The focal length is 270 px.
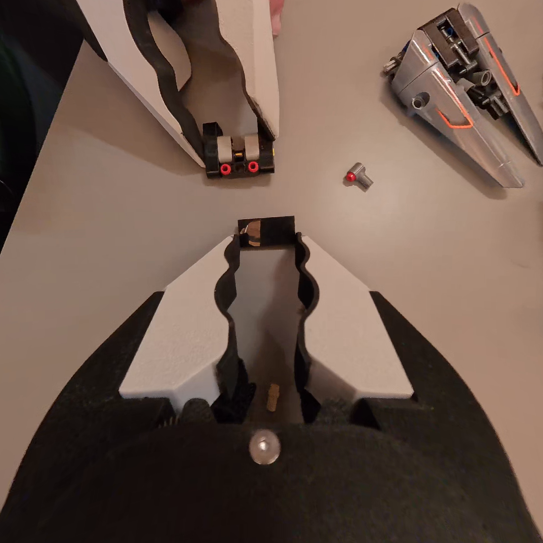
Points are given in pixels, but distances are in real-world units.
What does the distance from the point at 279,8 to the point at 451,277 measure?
18.4cm

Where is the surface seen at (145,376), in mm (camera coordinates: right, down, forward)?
(-31, 26, 66)

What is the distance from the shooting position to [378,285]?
0.152m

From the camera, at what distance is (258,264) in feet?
0.503

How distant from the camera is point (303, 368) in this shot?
75mm

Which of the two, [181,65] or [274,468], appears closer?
[274,468]

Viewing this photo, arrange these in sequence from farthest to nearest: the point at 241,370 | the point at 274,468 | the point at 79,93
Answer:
the point at 79,93 > the point at 241,370 > the point at 274,468

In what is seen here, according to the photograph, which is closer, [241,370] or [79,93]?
[241,370]

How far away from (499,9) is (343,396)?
275 mm

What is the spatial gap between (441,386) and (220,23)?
0.153m

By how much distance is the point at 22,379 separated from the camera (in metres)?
0.143

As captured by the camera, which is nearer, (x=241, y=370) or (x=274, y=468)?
(x=274, y=468)

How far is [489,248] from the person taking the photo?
15.5 cm

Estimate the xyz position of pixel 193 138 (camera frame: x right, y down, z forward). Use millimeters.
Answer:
(-43, -74, 144)

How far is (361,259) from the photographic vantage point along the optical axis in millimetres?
154

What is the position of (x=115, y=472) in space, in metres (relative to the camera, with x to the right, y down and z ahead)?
(-0.027, 0.035, 0.047)

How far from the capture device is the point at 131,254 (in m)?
0.153

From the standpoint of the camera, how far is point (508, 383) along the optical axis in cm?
14.5

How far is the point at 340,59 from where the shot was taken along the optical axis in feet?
0.564

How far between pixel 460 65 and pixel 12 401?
310 mm

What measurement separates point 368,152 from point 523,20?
14.6 cm

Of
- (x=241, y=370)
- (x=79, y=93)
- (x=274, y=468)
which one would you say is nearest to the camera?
(x=274, y=468)

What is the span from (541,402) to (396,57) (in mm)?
214
